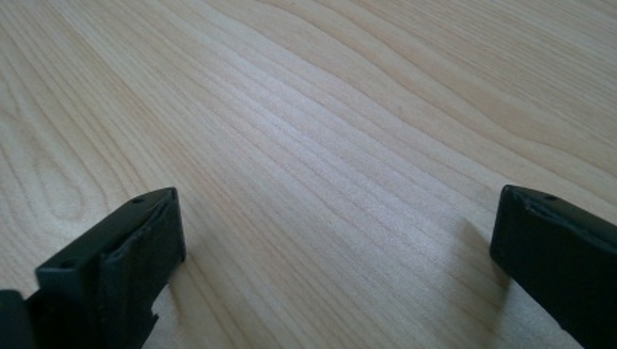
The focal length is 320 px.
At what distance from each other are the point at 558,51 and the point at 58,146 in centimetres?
20.2

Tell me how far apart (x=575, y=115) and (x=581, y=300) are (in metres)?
0.090

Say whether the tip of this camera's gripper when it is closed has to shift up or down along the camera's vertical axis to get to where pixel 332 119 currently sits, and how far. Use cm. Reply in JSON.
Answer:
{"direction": "up", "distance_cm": 2.7}

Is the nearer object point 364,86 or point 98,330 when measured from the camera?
point 98,330

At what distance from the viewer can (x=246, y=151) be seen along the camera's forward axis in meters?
0.111

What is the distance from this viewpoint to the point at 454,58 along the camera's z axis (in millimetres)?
132

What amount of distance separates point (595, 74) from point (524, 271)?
0.353ft

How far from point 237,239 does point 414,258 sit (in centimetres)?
5.4

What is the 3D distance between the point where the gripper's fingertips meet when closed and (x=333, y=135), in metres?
0.020

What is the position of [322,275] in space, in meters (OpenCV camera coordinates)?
(0.004, 0.030, 0.092)

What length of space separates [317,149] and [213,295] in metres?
0.058

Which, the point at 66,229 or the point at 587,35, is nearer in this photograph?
the point at 66,229

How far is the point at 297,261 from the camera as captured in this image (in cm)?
9.4

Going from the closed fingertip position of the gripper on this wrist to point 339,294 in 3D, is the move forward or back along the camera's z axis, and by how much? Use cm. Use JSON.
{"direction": "back", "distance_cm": 2.3}

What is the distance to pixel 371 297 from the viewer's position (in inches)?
3.52

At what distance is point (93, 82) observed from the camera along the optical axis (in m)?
0.126

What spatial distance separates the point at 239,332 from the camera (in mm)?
85

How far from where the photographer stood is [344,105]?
121 millimetres

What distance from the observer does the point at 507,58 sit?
0.435 feet

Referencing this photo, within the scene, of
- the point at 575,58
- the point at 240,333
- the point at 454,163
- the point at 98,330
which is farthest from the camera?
the point at 575,58

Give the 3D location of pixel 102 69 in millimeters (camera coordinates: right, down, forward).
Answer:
(-85, -43, 129)

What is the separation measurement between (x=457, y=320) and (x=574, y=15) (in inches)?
5.96

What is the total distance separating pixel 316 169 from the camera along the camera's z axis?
0.355 feet

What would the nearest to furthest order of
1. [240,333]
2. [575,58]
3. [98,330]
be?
[98,330]
[240,333]
[575,58]

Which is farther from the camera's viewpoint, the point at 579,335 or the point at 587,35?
the point at 587,35

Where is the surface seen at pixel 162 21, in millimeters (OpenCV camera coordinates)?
(-66, -70, 143)

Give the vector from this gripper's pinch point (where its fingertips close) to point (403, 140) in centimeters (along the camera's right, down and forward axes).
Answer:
(2.6, -1.9, 0.1)
